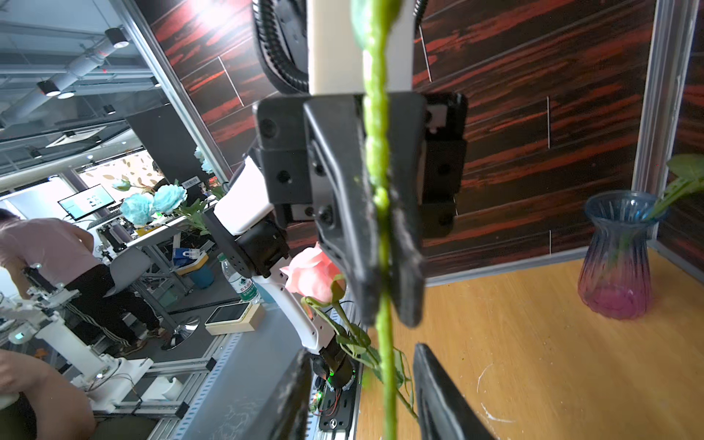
> How far is the spot at pixel (559, 310) from where the picture was taken? [millimetres] Answer in a sentence.
From the viewpoint of this photo, the spot at pixel (559, 310) is 542 millimeters away.
> The spot at pixel (564, 311) or the spot at pixel (562, 268): which one is nearer the camera? Answer in a sentence.
Between the spot at pixel (562, 268) and the spot at pixel (564, 311), the nearer to the camera turns out to be the spot at pixel (564, 311).
> is the spot at pixel (221, 395) closer than 500 millimeters to the camera
Nope
> Let me know the depth of the spot at pixel (189, 38). [millimetres] Answer in a sentence.
The spot at pixel (189, 38) appears at a camera distance of 618 millimeters.
> Estimate the camera's range to the spot at pixel (339, 389). [millimetres] Answer in a sentence.
In camera coordinates, the spot at pixel (339, 389) has a depth of 558 millimeters.
